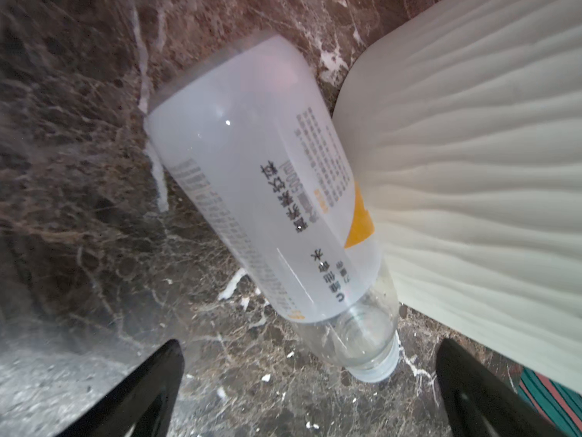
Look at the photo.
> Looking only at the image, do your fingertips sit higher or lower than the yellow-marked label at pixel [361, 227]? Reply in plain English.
In the image, the fingertips appear lower than the yellow-marked label at pixel [361, 227].
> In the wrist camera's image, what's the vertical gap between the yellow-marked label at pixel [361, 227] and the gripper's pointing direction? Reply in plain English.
The up/down move of the end effector in its own frame that lines it up with the yellow-marked label at pixel [361, 227] is 2.9 centimetres up.
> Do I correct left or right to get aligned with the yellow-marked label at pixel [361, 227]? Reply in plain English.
Compared with the jaws, the yellow-marked label at pixel [361, 227] is off to the right.
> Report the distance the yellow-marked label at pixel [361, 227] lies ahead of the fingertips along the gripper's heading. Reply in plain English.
Depth-wise, along the approach, the yellow-marked label at pixel [361, 227] lies in front of the fingers by 3.4 centimetres.
